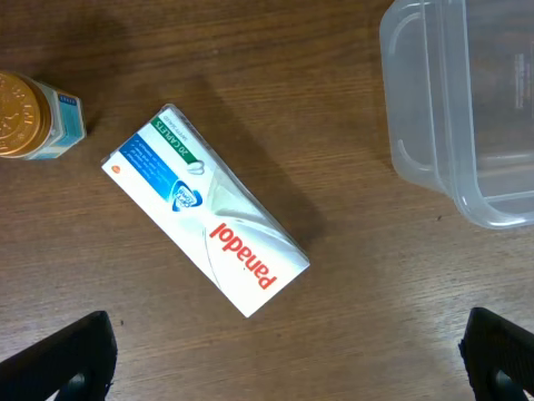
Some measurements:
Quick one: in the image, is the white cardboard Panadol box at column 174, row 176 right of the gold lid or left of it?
right
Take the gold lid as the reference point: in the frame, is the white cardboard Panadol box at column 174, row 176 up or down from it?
down
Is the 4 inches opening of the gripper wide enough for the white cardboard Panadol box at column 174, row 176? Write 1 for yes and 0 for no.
1
